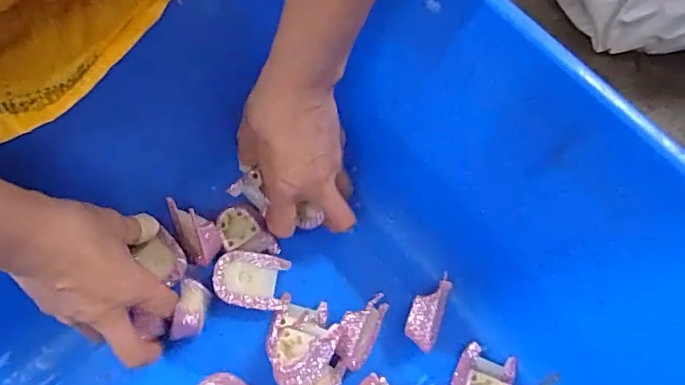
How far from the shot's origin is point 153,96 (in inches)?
14.12

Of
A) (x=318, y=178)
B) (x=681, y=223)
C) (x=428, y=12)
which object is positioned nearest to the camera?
(x=681, y=223)

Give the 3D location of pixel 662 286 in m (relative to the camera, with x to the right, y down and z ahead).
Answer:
(0.183, 0.055, 0.314)

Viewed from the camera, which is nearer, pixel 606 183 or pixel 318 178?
pixel 606 183

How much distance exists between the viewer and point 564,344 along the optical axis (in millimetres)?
371

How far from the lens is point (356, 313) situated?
373mm

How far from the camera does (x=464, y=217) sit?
0.388 meters

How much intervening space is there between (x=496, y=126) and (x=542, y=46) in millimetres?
64

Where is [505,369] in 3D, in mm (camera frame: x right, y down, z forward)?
(117, 129, 387)

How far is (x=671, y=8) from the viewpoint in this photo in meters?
0.905

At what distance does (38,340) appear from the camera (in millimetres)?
390

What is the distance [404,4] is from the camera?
33.3cm

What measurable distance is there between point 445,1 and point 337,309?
0.229 m

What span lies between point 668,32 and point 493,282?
0.764 m

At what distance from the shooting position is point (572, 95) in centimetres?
29.8

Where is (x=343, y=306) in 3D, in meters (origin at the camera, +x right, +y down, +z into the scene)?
(-0.001, 0.089, 0.403)

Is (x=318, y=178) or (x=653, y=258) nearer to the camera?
(x=653, y=258)

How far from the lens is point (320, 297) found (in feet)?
1.334

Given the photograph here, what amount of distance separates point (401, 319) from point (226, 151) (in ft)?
0.620

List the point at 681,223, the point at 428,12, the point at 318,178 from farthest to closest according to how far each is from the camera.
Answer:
the point at 318,178 > the point at 428,12 > the point at 681,223

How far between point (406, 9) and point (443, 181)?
12.5 centimetres

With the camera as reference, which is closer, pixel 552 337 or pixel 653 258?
pixel 653 258

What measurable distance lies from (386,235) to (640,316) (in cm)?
17.6
